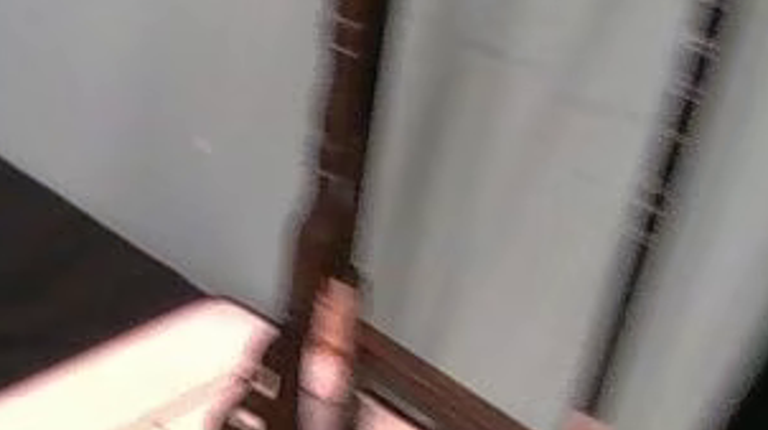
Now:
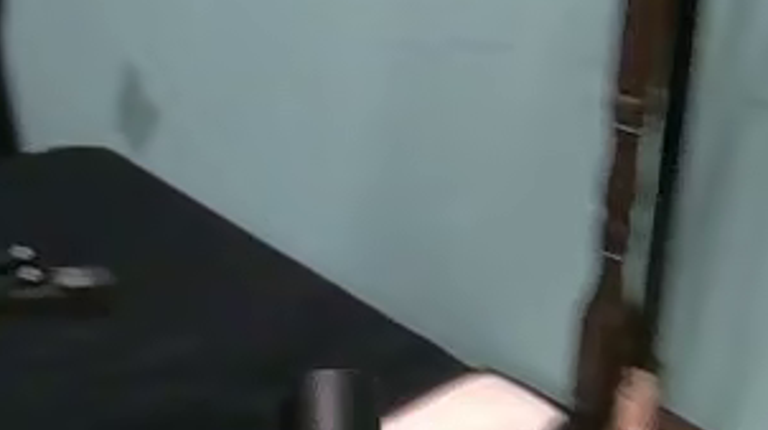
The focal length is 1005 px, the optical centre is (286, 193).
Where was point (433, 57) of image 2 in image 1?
out of view
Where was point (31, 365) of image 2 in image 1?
out of view
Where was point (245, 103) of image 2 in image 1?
[0, 20]
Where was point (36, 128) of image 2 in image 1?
out of view
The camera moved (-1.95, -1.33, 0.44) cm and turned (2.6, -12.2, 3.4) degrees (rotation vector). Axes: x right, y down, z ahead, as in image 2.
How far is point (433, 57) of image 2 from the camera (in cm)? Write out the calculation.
Same point in image 1: out of view, so can't triangulate
Depth ~ 47.9 cm
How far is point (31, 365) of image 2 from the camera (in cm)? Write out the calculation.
Same point in image 1: out of view, so can't triangulate
Depth ~ 53.1 cm
